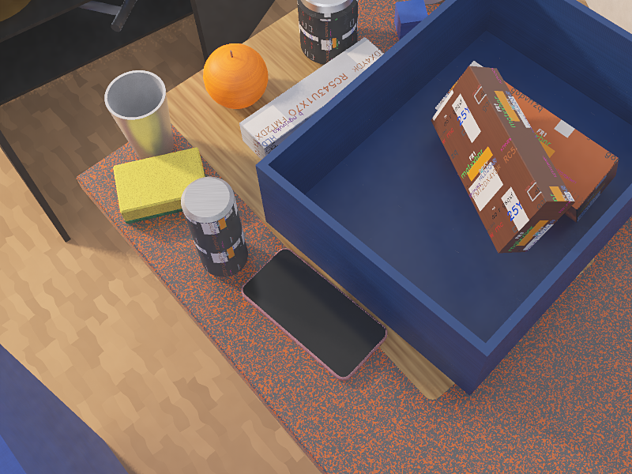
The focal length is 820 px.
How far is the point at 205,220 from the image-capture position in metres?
0.80

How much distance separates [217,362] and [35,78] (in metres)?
0.89

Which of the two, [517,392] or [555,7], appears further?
[555,7]

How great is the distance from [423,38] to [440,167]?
0.15 meters

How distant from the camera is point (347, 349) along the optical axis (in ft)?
2.83

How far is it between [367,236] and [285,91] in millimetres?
231

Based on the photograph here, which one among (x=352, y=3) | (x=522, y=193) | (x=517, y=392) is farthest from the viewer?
(x=352, y=3)

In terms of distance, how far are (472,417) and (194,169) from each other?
16.26 inches

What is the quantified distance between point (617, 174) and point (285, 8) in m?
1.37

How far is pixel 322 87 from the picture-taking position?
987 millimetres

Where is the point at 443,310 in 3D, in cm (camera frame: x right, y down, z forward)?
(11.8, 6.8, 76.0)

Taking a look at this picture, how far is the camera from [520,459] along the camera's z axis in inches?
32.04

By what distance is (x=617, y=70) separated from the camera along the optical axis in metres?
0.94

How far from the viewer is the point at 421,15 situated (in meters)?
1.04

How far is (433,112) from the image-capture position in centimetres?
100.7

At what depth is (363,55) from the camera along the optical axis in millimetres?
1007

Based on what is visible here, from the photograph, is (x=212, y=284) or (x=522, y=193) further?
(x=212, y=284)

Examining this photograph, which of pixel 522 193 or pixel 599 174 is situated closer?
pixel 522 193

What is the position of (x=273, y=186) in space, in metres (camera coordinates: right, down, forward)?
(-0.043, -0.052, 0.846)

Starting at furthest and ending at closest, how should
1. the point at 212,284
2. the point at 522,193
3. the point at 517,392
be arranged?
1. the point at 212,284
2. the point at 517,392
3. the point at 522,193

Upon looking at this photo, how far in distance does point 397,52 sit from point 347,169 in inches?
5.90

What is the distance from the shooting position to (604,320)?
878mm

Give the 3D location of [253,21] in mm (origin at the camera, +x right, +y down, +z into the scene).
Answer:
(-157, -546, 2087)
